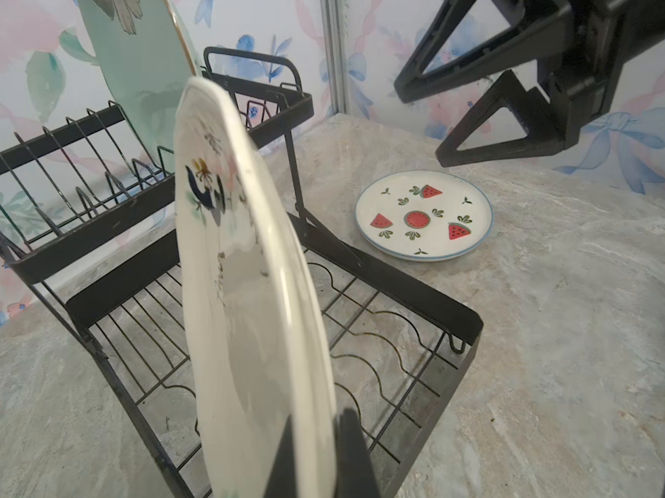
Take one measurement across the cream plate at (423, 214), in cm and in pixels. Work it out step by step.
Actual size ≈ 20.6 cm
Edge pixels: (355, 215), (492, 215)
Size in pixels = 492 - 355 = 137 px
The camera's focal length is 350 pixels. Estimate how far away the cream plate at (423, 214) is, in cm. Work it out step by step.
Depth = focal length · actual size / size in pixels = 350 · 20.6 / 137 = 52.6 cm
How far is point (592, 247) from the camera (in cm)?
47.9
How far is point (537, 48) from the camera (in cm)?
15.8
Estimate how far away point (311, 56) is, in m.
0.83
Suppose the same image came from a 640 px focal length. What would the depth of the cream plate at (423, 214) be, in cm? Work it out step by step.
Depth = focal length · actual size / size in pixels = 640 · 20.6 / 137 = 96.2 cm
